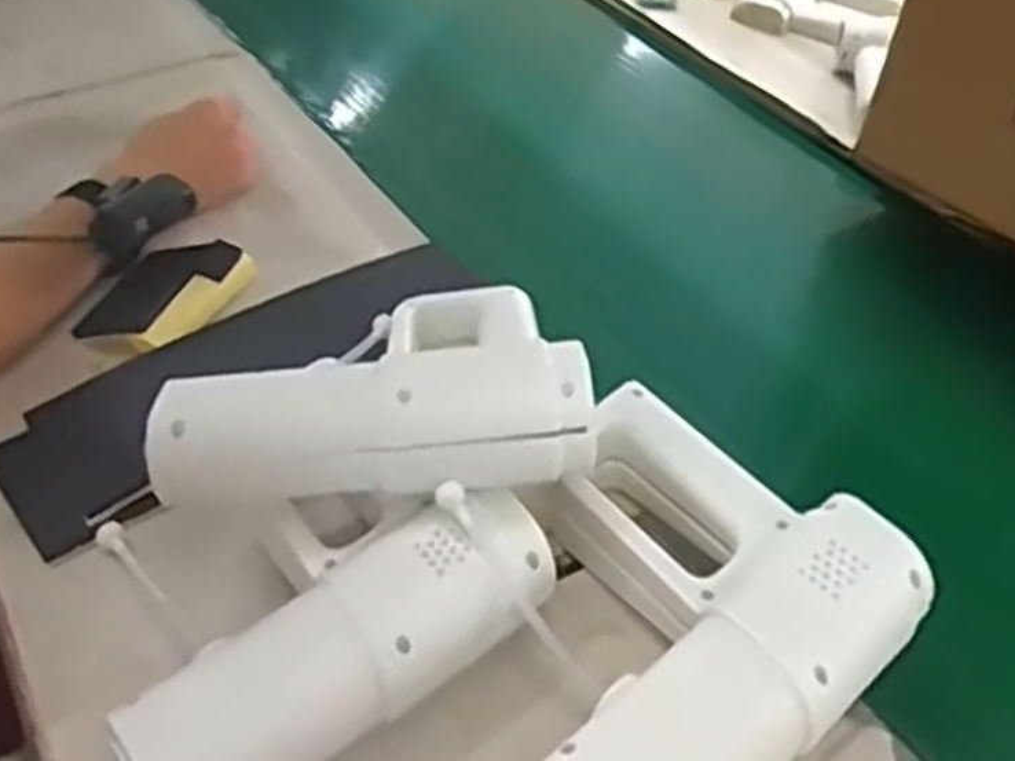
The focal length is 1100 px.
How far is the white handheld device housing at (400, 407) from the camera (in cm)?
58.6
